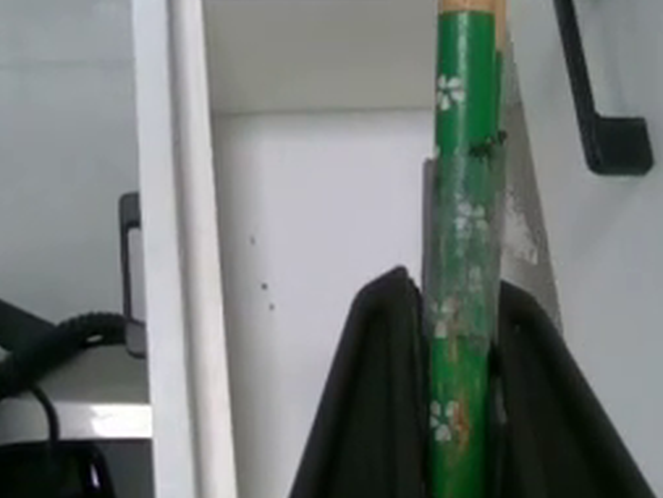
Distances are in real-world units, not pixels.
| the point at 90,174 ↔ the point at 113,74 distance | 13.1 centimetres |
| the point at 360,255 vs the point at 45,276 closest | the point at 360,255 |
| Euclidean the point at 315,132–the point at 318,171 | 3.1 centimetres |
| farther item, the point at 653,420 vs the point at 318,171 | the point at 318,171 |
